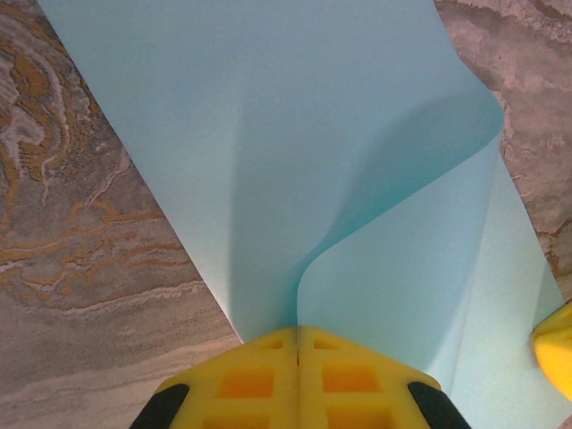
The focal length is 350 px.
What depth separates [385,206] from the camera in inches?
3.98

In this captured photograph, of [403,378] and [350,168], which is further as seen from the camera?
[350,168]

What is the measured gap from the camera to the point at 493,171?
0.111 metres

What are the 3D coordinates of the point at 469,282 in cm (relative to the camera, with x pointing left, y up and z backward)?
(-5.6, -2.1, -10.9)

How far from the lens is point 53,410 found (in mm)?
81

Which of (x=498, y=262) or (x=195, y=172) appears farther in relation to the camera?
(x=498, y=262)

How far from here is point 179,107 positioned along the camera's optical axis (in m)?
0.087

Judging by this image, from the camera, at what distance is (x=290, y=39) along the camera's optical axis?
0.306 ft

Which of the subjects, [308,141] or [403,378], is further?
[308,141]

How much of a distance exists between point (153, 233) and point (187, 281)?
0.047 ft

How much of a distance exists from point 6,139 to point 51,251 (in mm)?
27

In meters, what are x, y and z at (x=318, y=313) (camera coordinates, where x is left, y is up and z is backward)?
(-0.008, -0.027, -0.096)

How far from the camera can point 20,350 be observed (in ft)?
0.258

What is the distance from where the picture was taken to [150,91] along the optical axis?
85mm

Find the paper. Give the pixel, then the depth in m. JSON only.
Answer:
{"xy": [295, 134], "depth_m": 0.094}

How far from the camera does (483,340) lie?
0.368 ft

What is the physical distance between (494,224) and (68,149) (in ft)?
0.401

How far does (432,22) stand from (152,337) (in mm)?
119
